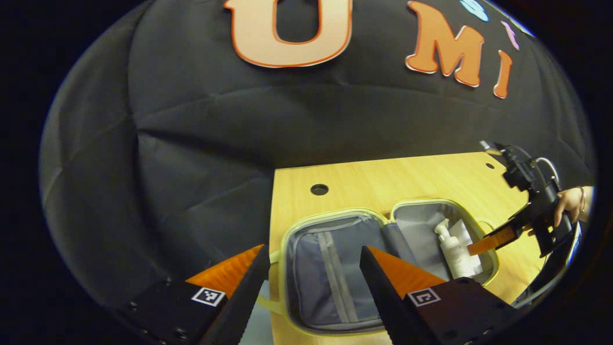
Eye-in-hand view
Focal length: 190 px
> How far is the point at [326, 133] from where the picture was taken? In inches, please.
The point at [326, 133] sits about 22.4 in away.
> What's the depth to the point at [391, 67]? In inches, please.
Somewhere near 15.9 in.
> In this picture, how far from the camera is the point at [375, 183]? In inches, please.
Roughly 23.9 in.
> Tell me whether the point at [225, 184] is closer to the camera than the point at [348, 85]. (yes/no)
no
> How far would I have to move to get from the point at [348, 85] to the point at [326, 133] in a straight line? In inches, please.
My estimate is 7.4 in.
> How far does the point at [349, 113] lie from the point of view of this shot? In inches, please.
It's 20.4 in away.
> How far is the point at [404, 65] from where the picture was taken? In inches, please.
15.5 in from the camera.
